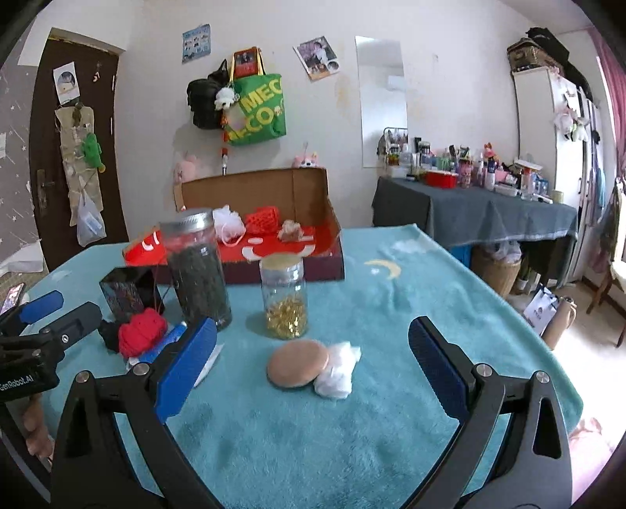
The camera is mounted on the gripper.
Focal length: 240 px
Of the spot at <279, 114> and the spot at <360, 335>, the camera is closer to the spot at <360, 335>.
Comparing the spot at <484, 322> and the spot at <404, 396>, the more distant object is the spot at <484, 322>.
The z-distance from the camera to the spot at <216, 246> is 23.2 cm.
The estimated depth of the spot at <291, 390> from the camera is 16.9 cm.
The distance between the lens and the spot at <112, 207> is 129.5 cm.
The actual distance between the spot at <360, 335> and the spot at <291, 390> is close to 9.1 cm.
